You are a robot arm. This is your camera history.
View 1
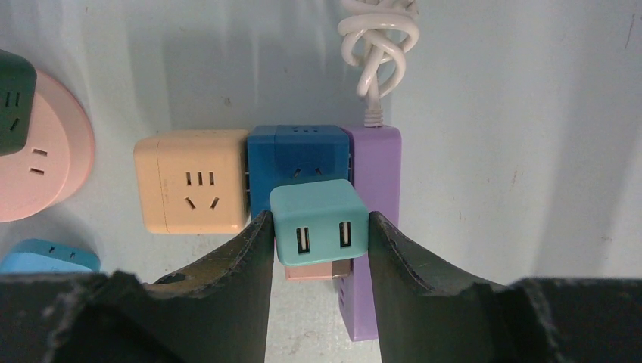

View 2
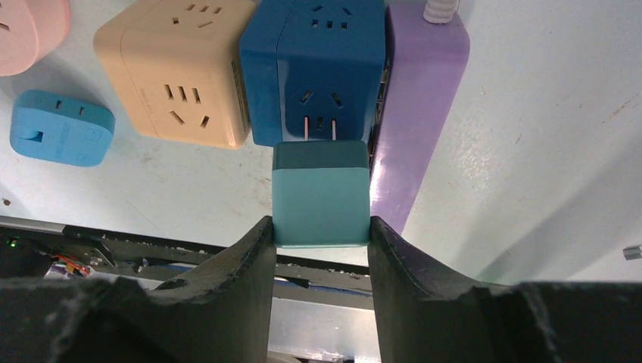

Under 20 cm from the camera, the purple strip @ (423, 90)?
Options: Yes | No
Yes
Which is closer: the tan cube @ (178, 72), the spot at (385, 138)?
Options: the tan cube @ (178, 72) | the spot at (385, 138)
the tan cube @ (178, 72)
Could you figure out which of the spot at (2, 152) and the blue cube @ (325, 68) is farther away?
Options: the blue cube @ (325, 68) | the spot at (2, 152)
the spot at (2, 152)
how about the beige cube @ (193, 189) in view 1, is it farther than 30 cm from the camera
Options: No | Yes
No
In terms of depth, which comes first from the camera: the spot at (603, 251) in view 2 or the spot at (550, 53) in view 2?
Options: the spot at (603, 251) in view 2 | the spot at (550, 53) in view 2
the spot at (550, 53) in view 2
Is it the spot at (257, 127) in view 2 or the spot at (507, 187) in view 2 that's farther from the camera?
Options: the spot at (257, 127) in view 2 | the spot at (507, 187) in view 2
the spot at (507, 187) in view 2
